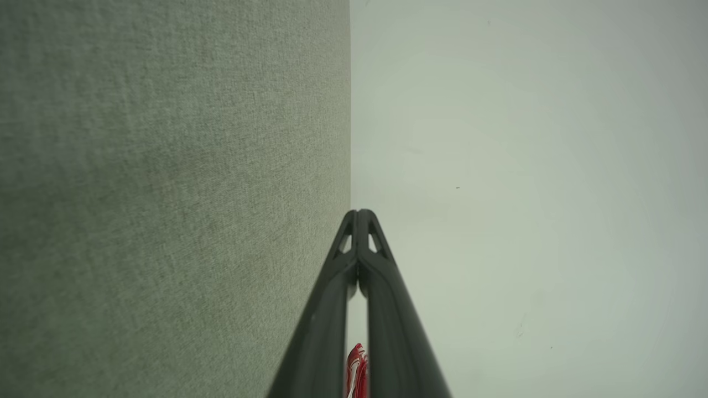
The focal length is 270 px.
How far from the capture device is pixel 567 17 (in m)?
0.370

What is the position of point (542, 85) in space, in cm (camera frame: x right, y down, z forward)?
(28.8, -16.0, 39.6)

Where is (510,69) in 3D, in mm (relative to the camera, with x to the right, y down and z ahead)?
(239, -183, 398)

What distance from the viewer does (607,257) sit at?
1.455ft

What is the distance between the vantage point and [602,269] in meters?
0.446

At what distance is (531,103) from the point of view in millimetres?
402

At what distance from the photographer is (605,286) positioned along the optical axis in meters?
0.452

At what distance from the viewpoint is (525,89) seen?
399 mm

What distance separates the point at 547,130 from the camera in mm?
407

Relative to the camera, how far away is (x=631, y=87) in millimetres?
361

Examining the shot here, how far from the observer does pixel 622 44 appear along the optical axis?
351 millimetres

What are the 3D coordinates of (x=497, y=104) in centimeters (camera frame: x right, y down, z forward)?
(22.3, -13.3, 40.9)
